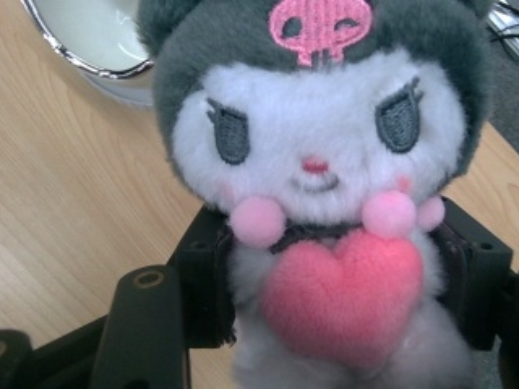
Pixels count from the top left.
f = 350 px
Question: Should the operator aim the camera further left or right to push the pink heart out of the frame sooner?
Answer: Left.

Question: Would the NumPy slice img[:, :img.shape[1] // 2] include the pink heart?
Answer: No.

